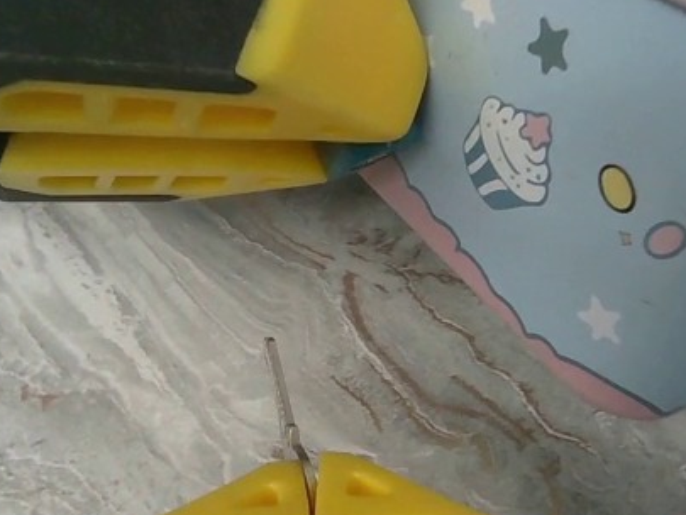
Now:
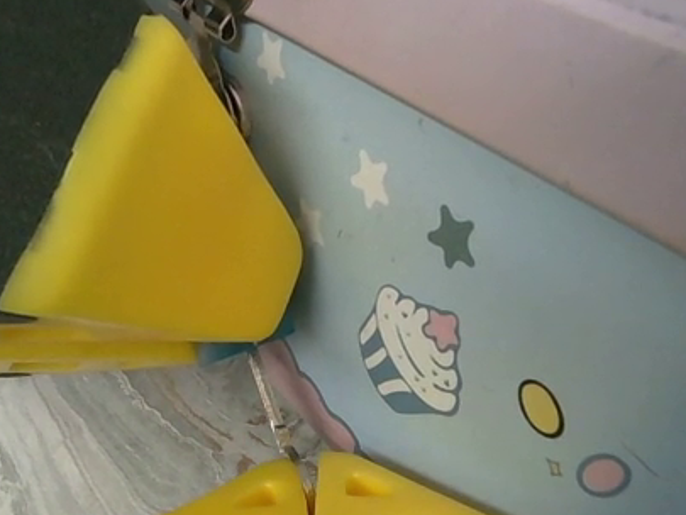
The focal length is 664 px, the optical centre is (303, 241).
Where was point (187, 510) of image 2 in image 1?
on the gripper
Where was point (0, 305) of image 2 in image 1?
moved
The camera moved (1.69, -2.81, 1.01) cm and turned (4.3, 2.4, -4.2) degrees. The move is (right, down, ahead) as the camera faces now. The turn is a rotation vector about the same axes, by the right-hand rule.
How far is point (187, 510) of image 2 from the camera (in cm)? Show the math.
In image 1: it moves with the camera, so can't triangulate
Depth by eye ≈ 7.6 cm
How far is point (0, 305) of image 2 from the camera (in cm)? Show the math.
In image 1: it moved, so can't triangulate
Depth by eye ≈ 5.9 cm
